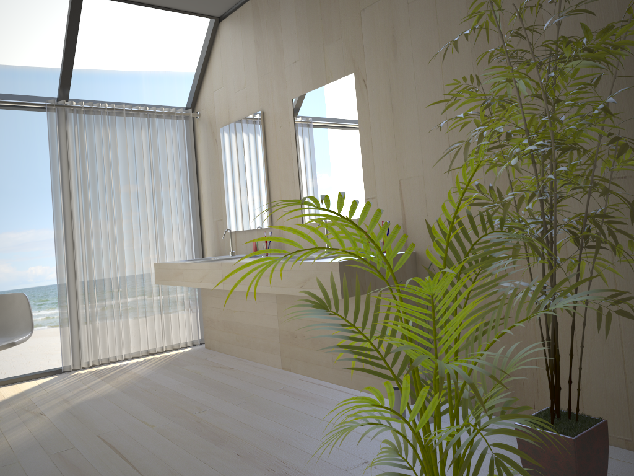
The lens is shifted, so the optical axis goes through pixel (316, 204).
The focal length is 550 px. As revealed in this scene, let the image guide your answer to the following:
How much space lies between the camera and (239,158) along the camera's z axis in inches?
171

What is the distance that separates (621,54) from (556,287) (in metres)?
0.73

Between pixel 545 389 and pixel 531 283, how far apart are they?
4.25ft

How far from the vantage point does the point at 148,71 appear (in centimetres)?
1460

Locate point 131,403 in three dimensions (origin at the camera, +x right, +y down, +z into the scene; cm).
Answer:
(-110, 118, 324)

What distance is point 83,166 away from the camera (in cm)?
434

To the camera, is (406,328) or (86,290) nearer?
(406,328)

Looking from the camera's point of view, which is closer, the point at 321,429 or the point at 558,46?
the point at 558,46

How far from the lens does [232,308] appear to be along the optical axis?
4297 millimetres

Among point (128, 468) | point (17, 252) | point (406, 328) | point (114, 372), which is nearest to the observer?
point (406, 328)

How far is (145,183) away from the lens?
15.1 feet

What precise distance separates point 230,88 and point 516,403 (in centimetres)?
315

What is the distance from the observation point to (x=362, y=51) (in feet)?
10.5

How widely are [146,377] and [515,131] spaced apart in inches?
125

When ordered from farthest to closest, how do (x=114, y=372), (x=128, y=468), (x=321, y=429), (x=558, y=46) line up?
1. (x=114, y=372)
2. (x=321, y=429)
3. (x=128, y=468)
4. (x=558, y=46)

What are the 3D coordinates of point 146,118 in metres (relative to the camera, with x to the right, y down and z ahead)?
(-1.45, -0.74, 4.65)

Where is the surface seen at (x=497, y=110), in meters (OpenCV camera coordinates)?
(0.71, -0.37, 2.16)

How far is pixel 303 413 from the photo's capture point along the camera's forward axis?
282 centimetres

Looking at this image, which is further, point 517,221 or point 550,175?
point 517,221

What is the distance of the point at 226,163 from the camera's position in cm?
452

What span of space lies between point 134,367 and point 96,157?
169cm

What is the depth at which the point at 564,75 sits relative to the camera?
1568 mm

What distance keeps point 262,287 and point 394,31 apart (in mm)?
1606
